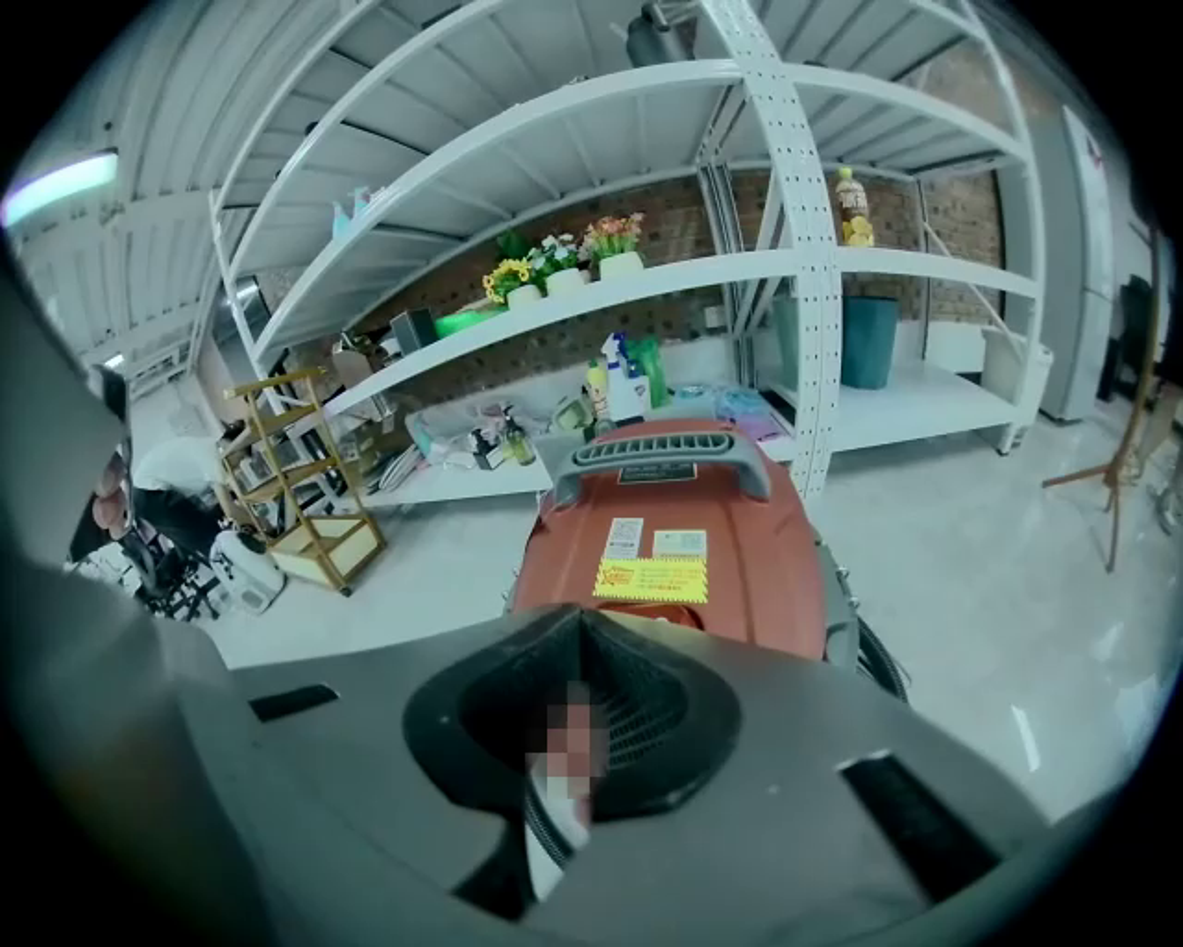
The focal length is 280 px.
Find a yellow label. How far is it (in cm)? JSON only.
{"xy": [638, 579], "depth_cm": 15.2}
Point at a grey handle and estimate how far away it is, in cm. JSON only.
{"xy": [692, 444], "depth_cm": 17.0}
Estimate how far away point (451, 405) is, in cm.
145.3
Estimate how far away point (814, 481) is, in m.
0.626
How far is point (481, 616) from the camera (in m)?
0.672
